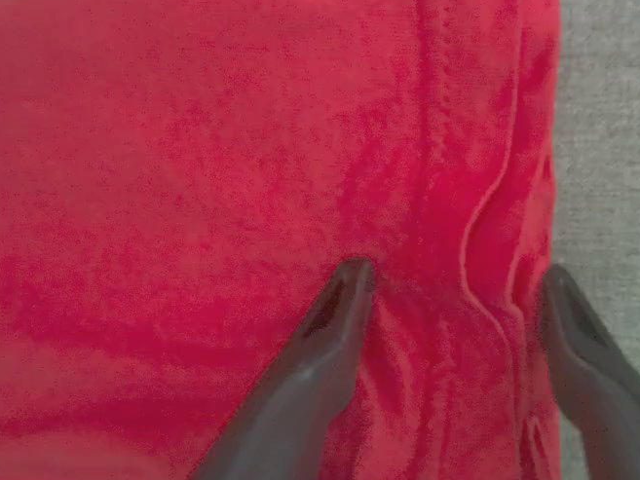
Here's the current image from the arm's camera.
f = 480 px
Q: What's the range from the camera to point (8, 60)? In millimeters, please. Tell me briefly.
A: Looks like 113mm.
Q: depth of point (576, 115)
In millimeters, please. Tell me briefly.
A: 81mm or so.
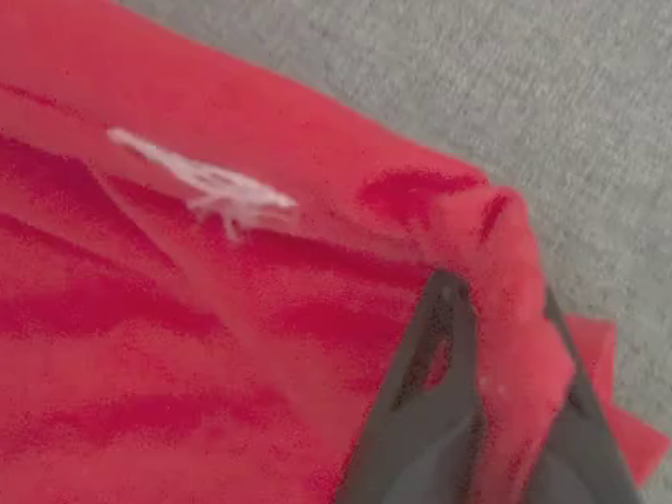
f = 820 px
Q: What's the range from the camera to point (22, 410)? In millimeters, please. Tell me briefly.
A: Looks like 165mm.
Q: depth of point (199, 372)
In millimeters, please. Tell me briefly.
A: 160mm or so.
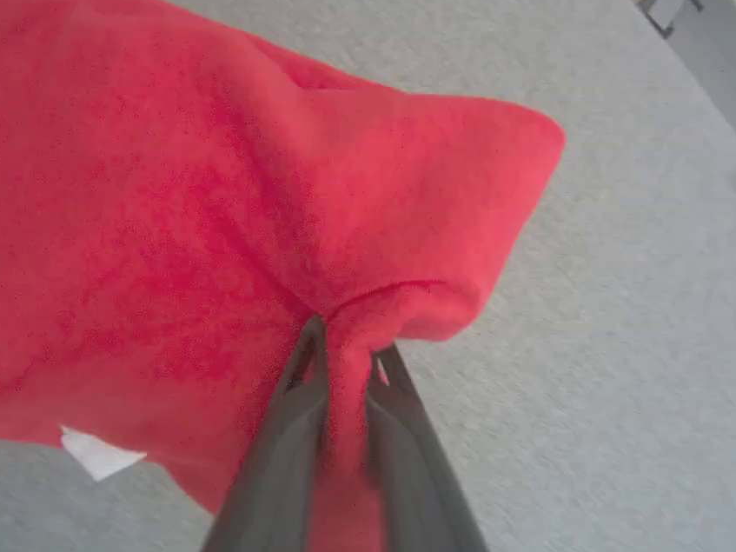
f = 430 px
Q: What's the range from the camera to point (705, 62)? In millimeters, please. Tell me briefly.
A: Looks like 850mm.
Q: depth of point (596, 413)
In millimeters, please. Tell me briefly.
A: 224mm or so.
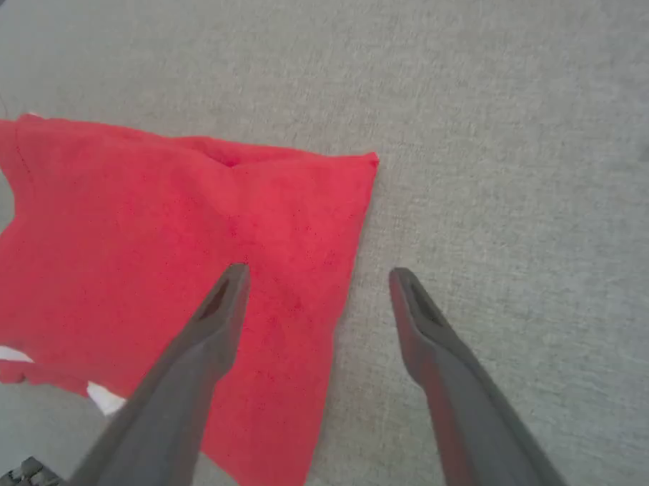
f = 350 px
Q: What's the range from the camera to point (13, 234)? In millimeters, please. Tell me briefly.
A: Looks like 194mm.
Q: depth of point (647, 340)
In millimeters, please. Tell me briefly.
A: 128mm or so.
